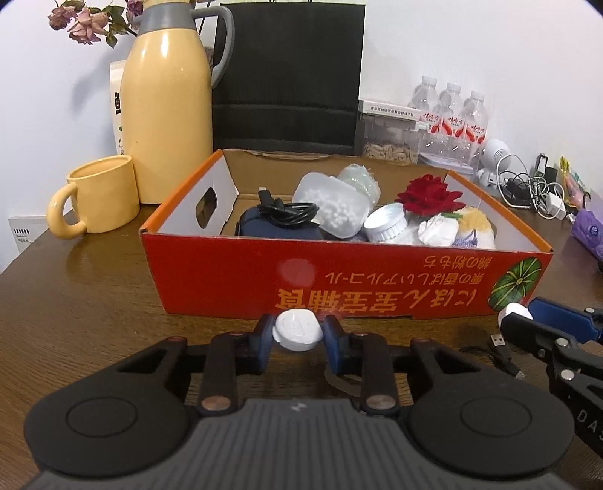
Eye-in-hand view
In this image, the depth of the surface at (417, 291) is roughly 19 cm.
Looking through the camera, the surface at (214, 75) is about 32 cm away.
Weighing the surface at (76, 133) against the surface at (128, 182) for camera distance, the nearer is the surface at (128, 182).
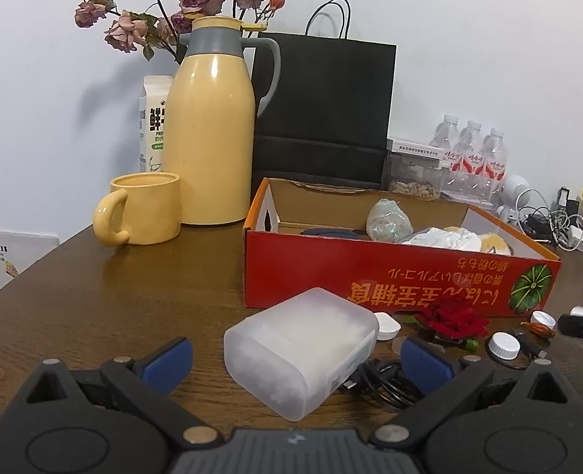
In this image, the depth of the surface at (118, 128) is roughly 68 cm.
Looking through the camera, the surface at (246, 272) is about 26 cm away.
